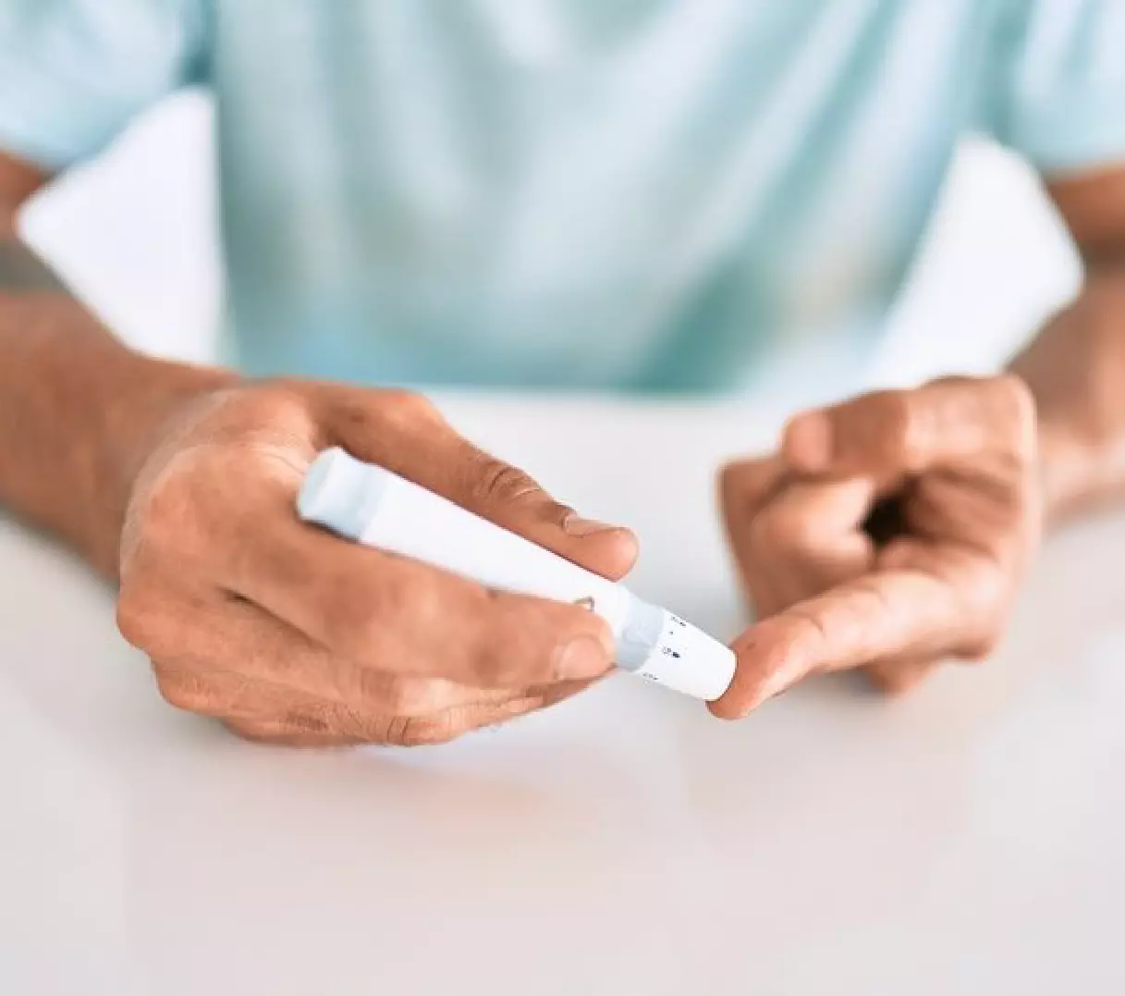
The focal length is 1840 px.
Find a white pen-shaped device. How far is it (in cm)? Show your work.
Pixel: (507, 567)
Edges: (311, 473), (732, 675)
Span in the image = sqrt((732 - 311)^2 + (675 - 473)^2) = 467 px
Real span ≈ 10.0 cm
Depth = focal length * real span / span in the image = 1840 * 10.0 / 467 = 39.4 cm
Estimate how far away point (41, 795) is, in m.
0.451
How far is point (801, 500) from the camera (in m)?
0.516
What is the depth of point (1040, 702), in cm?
51.8
